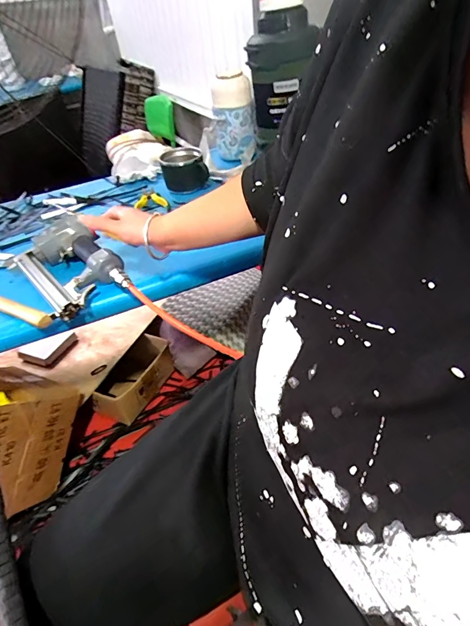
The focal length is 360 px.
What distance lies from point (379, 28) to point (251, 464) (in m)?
0.298

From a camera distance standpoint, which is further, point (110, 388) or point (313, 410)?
point (110, 388)

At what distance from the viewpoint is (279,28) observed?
2.211 feet

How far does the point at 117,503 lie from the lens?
12.86 inches

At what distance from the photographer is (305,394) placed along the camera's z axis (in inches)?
7.88

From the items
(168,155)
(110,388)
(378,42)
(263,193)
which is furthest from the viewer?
(110,388)

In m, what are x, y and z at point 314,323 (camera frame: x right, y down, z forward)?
(0.046, 0.006, 0.206)

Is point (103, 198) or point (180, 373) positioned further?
point (180, 373)

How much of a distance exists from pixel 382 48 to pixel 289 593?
35.4 centimetres

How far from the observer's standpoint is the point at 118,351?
40.96 inches

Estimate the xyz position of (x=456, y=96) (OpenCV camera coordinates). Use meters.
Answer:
(0.102, -0.099, 0.165)

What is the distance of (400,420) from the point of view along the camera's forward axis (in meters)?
0.176

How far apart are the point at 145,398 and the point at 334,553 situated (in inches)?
34.39

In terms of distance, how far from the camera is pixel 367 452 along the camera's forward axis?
18.0 centimetres

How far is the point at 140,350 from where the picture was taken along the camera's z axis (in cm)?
107.3

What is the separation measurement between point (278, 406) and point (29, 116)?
1197 millimetres

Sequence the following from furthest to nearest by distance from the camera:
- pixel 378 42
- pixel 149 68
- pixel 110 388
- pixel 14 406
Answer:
1. pixel 149 68
2. pixel 110 388
3. pixel 14 406
4. pixel 378 42

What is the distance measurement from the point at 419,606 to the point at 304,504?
71mm

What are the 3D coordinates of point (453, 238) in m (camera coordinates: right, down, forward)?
(0.105, -0.036, 0.174)

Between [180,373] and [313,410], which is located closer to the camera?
[313,410]

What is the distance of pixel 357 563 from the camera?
0.586 ft

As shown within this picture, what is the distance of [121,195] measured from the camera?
3.085ft

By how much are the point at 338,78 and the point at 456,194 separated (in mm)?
98
